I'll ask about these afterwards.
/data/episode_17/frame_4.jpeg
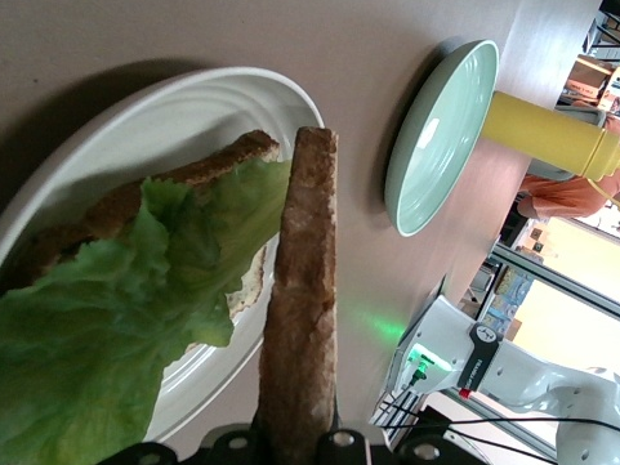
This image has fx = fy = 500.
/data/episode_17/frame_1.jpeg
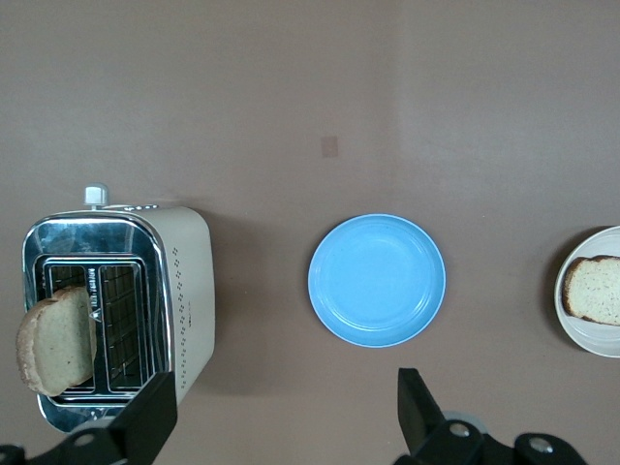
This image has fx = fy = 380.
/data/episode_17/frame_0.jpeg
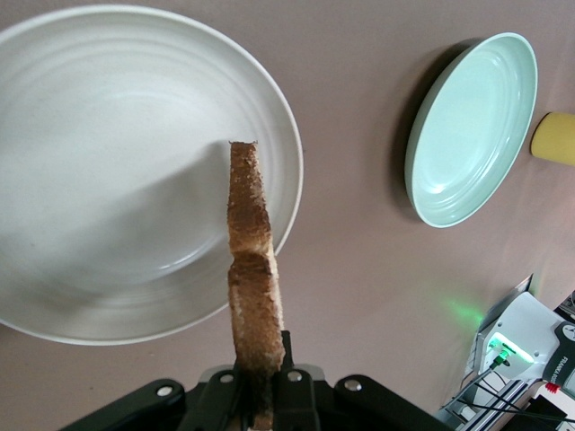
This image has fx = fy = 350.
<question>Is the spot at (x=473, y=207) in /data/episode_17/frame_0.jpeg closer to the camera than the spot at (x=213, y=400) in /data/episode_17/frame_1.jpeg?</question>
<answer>Yes.</answer>
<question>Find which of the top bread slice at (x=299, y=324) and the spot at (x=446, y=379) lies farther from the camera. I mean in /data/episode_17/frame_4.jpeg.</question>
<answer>spot at (x=446, y=379)</answer>
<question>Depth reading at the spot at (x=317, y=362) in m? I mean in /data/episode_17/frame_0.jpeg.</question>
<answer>0.420</answer>
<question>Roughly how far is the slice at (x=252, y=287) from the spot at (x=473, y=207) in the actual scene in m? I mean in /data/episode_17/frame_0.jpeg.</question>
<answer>0.380</answer>
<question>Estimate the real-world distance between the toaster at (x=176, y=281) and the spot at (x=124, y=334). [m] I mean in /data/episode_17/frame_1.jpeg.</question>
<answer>0.088</answer>
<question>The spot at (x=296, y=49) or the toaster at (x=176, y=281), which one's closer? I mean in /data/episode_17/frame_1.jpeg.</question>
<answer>toaster at (x=176, y=281)</answer>
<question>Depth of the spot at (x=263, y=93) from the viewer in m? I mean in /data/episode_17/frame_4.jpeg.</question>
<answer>0.225</answer>
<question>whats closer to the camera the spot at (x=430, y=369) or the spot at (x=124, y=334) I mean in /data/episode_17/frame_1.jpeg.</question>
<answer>spot at (x=124, y=334)</answer>
